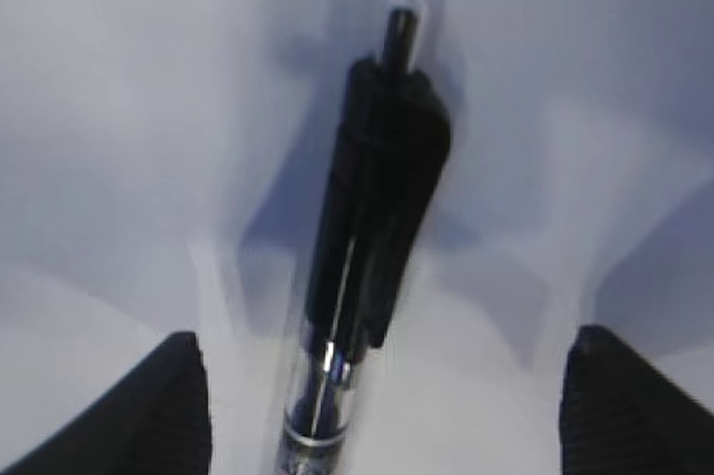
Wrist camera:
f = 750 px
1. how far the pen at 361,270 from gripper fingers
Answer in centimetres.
Looks like 1.5 centimetres.
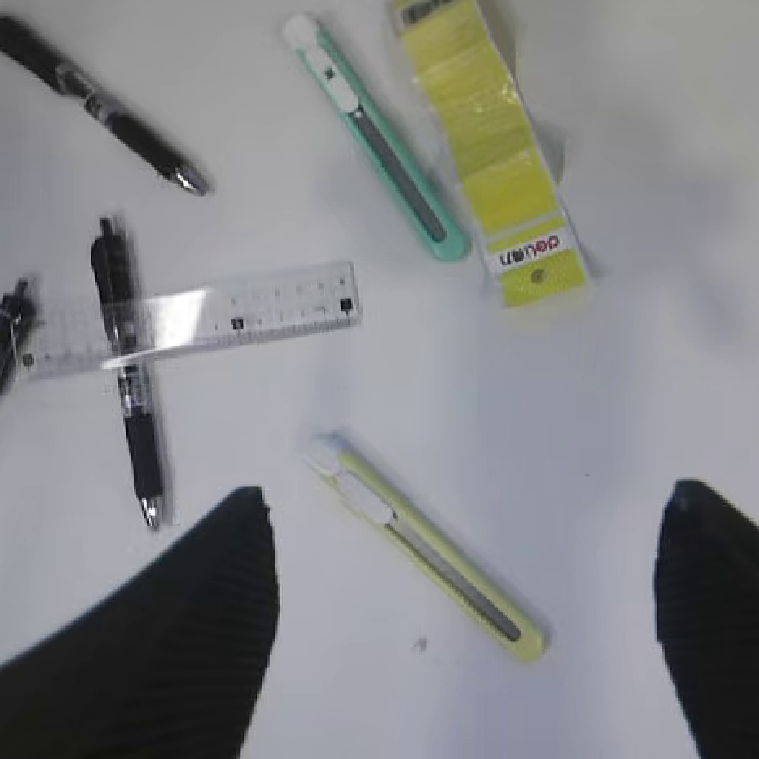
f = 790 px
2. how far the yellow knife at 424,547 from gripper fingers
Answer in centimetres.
Looks like 22.1 centimetres.
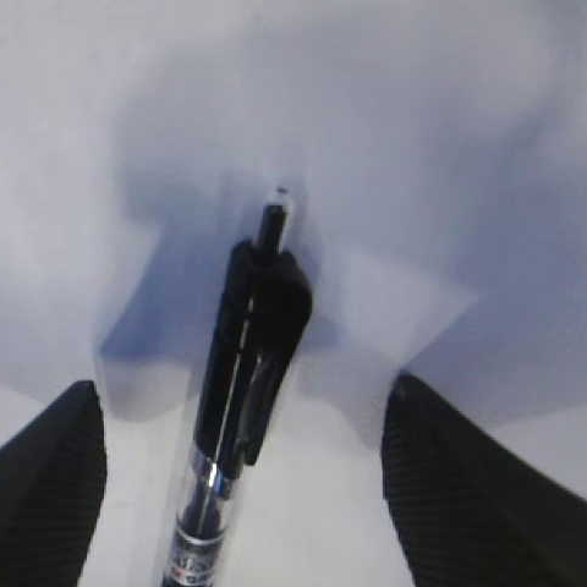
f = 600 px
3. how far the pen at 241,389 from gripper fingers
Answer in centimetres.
Looks like 1.0 centimetres.
